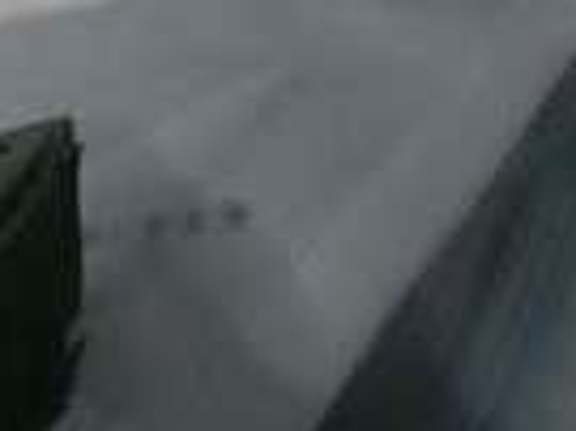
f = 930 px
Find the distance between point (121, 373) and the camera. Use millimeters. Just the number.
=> 90
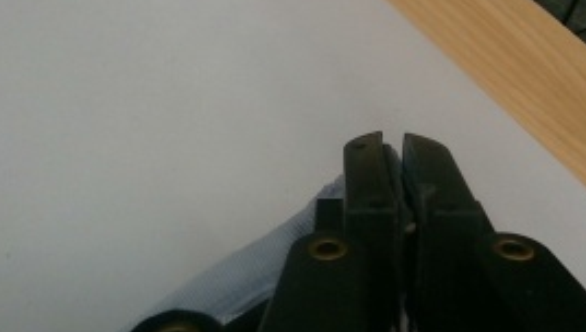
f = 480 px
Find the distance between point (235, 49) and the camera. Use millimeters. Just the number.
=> 255
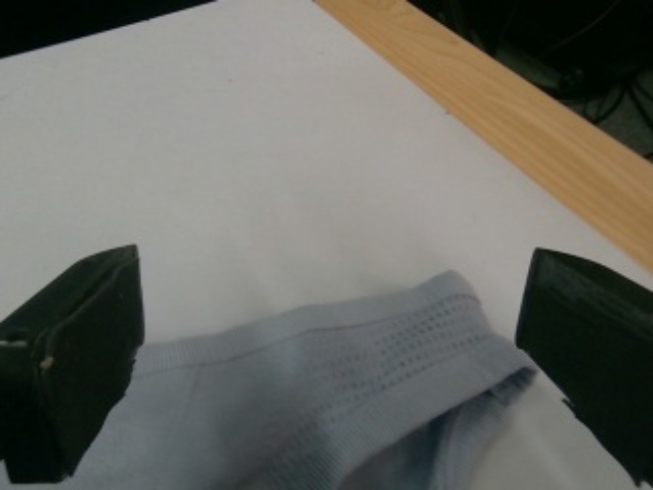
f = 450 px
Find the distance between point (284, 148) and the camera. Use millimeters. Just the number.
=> 253
